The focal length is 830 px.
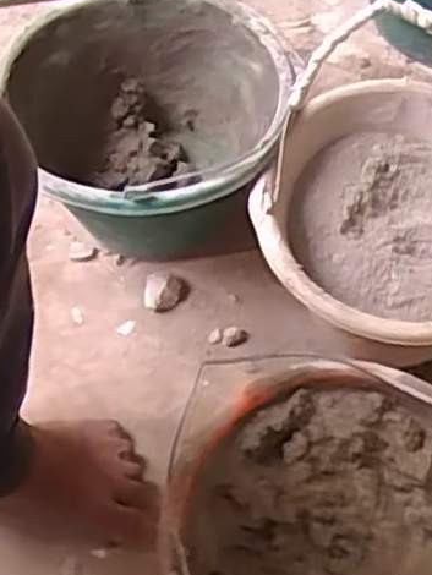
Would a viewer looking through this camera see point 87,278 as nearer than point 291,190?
No

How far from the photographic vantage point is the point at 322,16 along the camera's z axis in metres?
1.030

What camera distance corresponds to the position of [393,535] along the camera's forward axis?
596 mm

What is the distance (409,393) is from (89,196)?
29.8 cm

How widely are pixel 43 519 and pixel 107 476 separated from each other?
62 mm

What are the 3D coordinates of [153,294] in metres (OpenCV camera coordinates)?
(-0.061, 0.006, 0.823)

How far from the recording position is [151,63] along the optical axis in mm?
856

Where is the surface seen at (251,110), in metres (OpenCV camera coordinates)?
(0.037, -0.183, 0.846)

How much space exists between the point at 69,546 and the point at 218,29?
495mm

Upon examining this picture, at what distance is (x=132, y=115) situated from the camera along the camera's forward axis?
0.878 m

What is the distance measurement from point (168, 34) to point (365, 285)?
34.1cm

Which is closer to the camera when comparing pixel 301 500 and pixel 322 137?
pixel 301 500

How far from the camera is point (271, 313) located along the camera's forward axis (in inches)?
32.50

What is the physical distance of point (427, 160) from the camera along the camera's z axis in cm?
76.2

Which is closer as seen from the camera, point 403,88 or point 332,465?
point 332,465

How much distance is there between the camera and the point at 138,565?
71.6cm

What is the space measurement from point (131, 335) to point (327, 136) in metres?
0.271

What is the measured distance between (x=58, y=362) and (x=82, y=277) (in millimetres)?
97

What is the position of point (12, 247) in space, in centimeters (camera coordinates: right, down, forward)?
(-10.2, -2.0, 41.8)

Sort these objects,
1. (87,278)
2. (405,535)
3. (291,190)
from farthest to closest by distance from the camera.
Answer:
(87,278)
(291,190)
(405,535)

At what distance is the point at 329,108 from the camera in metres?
0.754

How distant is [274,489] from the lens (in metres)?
0.600

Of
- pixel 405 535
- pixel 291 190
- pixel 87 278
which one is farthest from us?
pixel 87 278
